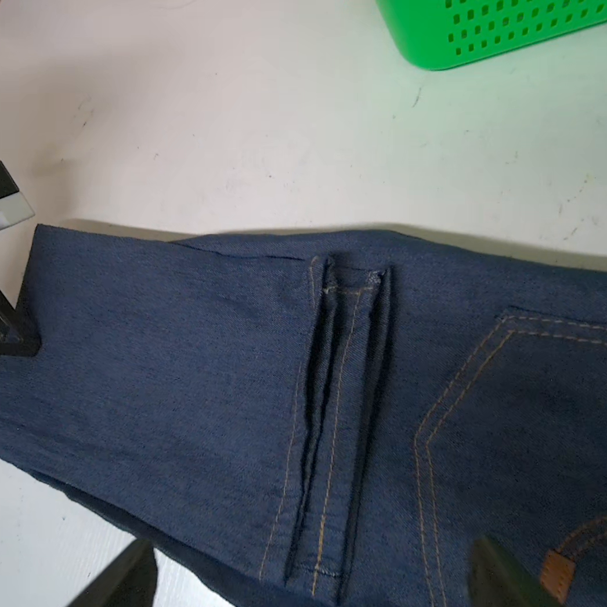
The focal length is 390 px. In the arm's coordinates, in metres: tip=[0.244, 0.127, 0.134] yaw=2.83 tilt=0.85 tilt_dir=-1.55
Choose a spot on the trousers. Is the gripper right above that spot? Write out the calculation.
Trousers: at (315, 407)
Spot straight below the gripper: (385, 516)
Gap right in the image ≈ -0.035 m
Gap up in the image ≈ 0.052 m
Image right, in the arm's axes = (cos(yaw), sin(yaw)) = (cos(2.83), sin(2.83)) = (-0.952, 0.307)
Image up, in the arm's axes = (-sin(yaw), cos(yaw)) = (-0.307, -0.952)
Move = gap right · image right + gap up · image up = -0.035 · (-0.952, 0.307) + 0.052 · (-0.307, -0.952) = (0.017, -0.060) m
Goal = tip + move = (0.244, 0.127) + (0.017, -0.060) = (0.261, 0.067) m
Length of the move = √(0.017² + (-0.060)²) = 0.062 m
Lined up (within 0.02 m)? 0.062 ≥ 0.02, so no
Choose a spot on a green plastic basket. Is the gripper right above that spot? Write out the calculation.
Green plastic basket: at (446, 32)
Spot straight below the gripper: (385, 516)
Gap right in the image ≈ 0.057 m
Gap up in the image ≈ 0.243 m
Image right, in the arm's axes = (cos(yaw), sin(yaw)) = (cos(2.83), sin(2.83)) = (-0.952, 0.307)
Image up, in the arm's axes = (-sin(yaw), cos(yaw)) = (-0.307, -0.952)
Move = gap right · image right + gap up · image up = 0.057 · (-0.952, 0.307) + 0.243 · (-0.307, -0.952) = (-0.129, -0.214) m
Goal = tip + move = (0.244, 0.127) + (-0.129, -0.214) = (0.115, -0.087) m
Length of the move = √((-0.129)² + (-0.214)²) = 0.250 m
Lined up (within 0.02 m)? 0.250 ≥ 0.02, so no
